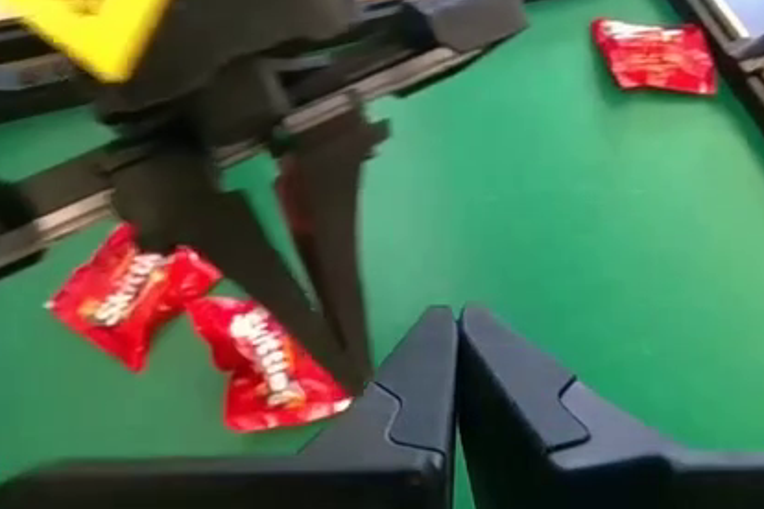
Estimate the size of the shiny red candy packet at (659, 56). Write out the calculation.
True span ≈ 7.9 cm
Opposite edges: (602, 53), (711, 60)
Span in the image = √((711 - 602)² + (60 - 53)²) = 109 px
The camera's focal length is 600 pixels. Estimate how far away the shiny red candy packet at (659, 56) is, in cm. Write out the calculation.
Depth = focal length · true span / span in the image = 600 · 7.9 / 109 = 43.5 cm
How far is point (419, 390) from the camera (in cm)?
7.0
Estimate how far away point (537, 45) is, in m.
0.439
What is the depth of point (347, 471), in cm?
3.4
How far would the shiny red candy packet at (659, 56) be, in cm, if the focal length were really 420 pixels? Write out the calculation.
Depth = focal length · true span / span in the image = 420 · 7.9 / 109 = 30.4 cm
